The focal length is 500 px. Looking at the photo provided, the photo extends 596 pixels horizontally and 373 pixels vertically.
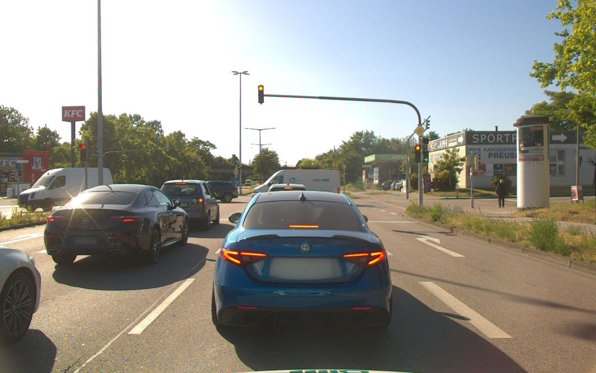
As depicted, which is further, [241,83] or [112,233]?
[241,83]

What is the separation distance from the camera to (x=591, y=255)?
9.72m

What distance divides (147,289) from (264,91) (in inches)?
713

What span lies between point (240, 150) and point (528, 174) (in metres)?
42.7

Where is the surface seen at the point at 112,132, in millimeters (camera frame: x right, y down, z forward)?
(-26990, -6900, 70987)

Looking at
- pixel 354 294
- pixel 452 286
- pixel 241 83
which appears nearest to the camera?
pixel 354 294

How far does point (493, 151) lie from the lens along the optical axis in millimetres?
55703

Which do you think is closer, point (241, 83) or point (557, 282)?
point (557, 282)

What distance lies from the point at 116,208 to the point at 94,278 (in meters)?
1.24

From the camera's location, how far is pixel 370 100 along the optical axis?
976 inches

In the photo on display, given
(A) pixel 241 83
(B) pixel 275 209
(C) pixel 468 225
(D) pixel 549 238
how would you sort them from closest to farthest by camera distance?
1. (B) pixel 275 209
2. (D) pixel 549 238
3. (C) pixel 468 225
4. (A) pixel 241 83

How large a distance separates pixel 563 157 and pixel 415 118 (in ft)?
128

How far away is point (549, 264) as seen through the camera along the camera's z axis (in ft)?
33.1

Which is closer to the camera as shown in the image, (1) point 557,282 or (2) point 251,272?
(2) point 251,272

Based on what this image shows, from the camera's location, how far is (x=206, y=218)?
15.8 metres

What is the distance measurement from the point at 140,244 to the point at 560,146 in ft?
186

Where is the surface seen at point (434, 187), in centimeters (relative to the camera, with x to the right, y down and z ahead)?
(1466, 47, 5581)

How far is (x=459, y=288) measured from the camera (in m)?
7.57

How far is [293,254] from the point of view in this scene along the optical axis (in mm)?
4330

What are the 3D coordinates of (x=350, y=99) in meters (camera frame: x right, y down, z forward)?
(2.35, -3.99, 24.81)

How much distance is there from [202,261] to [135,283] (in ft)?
7.03

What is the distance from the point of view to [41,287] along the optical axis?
5225 mm

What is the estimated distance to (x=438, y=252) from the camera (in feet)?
38.2
